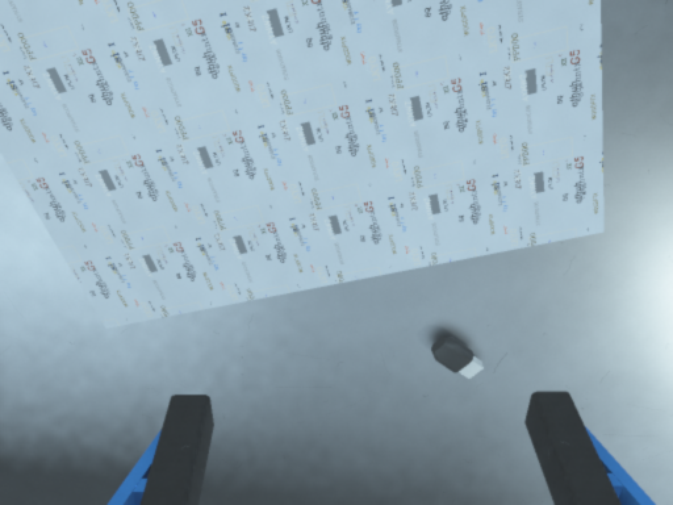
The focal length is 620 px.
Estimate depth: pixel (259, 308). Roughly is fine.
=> Pixel (259, 308) sits about 37cm away.
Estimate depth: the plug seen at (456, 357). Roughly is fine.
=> The plug seen at (456, 357) sits about 37cm away.
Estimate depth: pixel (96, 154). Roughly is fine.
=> Pixel (96, 154) sits about 31cm away.
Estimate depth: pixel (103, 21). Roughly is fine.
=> Pixel (103, 21) sits about 28cm away.
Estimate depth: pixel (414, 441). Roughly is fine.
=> Pixel (414, 441) sits about 43cm away.
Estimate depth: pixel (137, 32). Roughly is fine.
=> Pixel (137, 32) sits about 28cm away.
